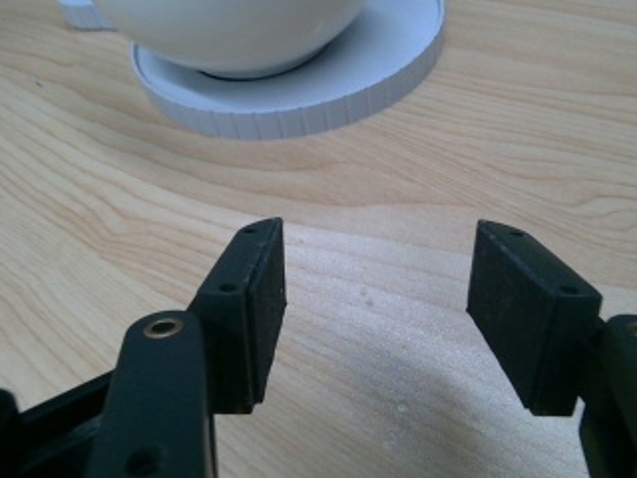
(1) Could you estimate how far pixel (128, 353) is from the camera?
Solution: approx. 0.064 metres
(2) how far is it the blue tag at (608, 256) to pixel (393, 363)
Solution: I don't see any blue tag in this image.
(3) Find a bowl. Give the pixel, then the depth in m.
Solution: (223, 30), 0.160 metres
